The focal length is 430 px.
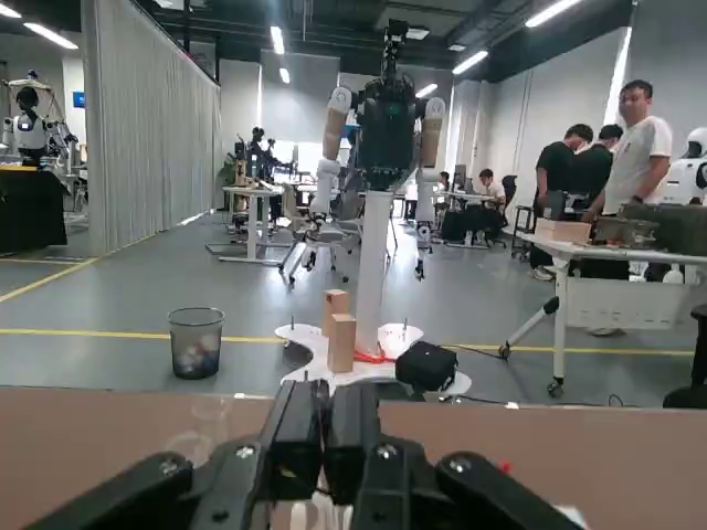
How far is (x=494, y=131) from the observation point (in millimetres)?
6784

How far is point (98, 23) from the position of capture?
3.762 meters

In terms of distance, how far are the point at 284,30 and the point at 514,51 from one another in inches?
139.42

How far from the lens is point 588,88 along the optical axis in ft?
18.903

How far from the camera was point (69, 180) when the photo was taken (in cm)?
529.3

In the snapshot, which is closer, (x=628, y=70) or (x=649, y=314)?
(x=649, y=314)

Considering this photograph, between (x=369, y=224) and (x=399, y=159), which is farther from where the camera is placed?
(x=369, y=224)

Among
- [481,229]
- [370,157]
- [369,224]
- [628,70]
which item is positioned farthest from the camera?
[481,229]

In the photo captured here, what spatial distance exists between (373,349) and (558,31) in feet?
20.301

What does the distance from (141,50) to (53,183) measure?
1.792m

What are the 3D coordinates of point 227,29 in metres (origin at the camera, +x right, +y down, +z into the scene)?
(-2.009, -3.720, 6.556)

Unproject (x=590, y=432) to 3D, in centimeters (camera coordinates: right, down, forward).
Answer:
(24.5, 17.1, 44.4)

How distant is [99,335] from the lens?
236.0 cm

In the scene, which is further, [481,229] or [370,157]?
[481,229]

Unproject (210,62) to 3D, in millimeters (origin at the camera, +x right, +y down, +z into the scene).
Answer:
(-2321, -3285, 6723)

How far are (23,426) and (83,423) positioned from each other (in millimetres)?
47

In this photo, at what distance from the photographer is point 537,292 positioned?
4138 mm

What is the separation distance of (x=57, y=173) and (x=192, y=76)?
2520 millimetres

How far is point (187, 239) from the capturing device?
5.321 meters

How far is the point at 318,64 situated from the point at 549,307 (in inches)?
229.51

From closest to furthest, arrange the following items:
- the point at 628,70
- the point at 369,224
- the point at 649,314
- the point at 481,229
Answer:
the point at 369,224
the point at 649,314
the point at 628,70
the point at 481,229

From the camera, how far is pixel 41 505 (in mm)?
297

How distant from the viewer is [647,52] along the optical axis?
5041 millimetres
